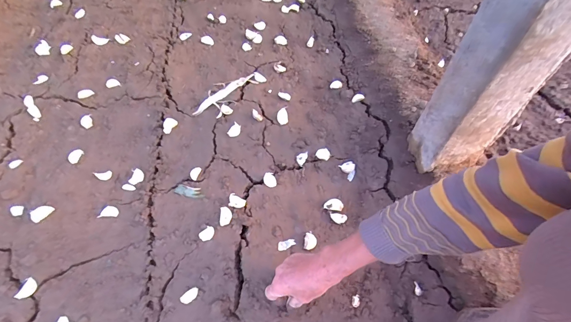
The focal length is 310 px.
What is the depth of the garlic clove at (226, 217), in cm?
61.6
